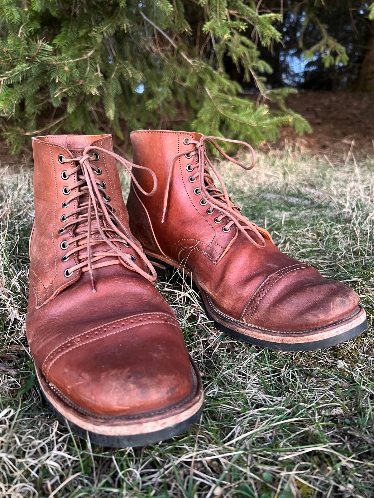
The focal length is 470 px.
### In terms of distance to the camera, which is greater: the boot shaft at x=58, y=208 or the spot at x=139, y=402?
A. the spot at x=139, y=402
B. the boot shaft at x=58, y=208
B

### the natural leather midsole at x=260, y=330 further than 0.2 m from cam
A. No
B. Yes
B

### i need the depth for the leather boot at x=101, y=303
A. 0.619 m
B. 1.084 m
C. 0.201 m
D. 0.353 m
D

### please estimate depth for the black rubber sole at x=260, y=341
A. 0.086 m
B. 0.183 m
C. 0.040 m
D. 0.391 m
D

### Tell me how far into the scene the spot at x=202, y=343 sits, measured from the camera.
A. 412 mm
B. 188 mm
A

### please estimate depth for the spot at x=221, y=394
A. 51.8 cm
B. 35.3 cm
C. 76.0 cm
B

